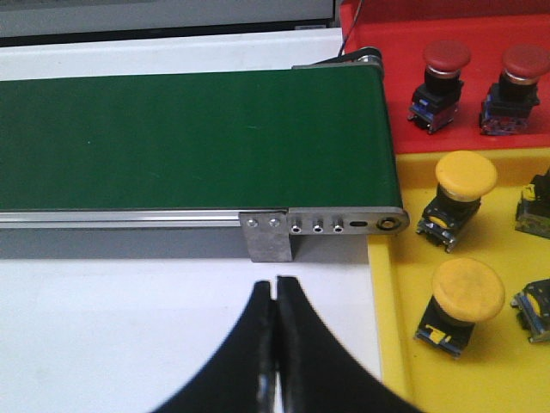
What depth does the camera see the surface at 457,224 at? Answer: 30.1 cm
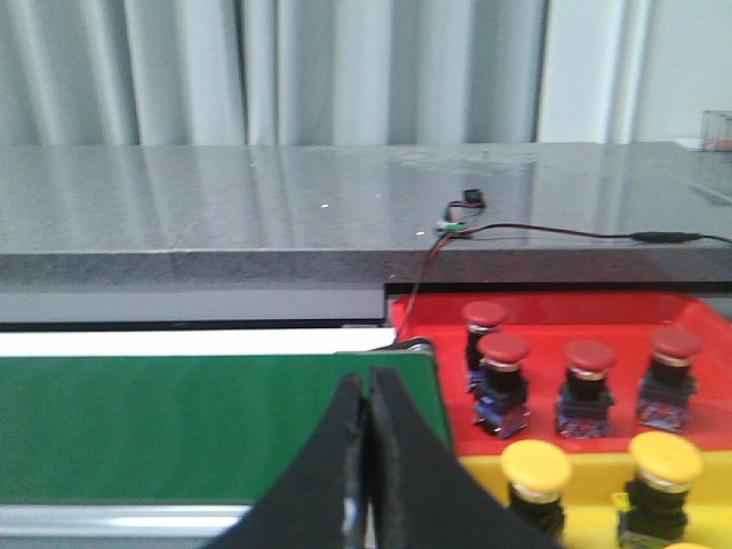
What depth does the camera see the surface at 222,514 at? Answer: 29.8 cm
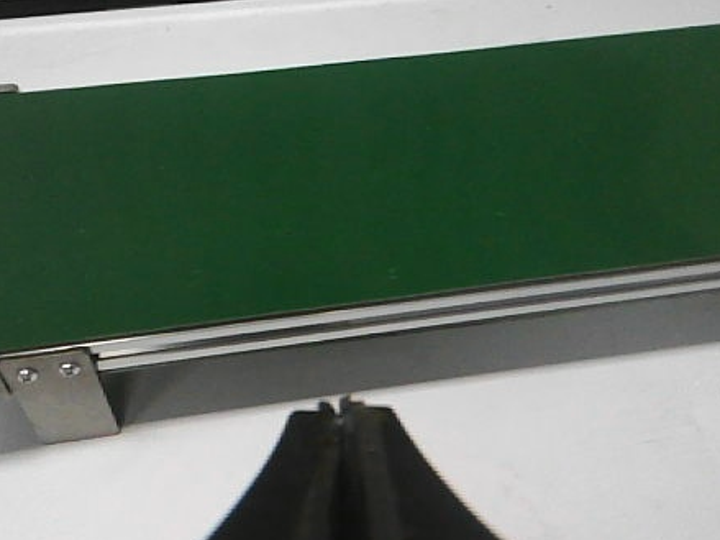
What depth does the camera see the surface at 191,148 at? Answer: 37.0 cm
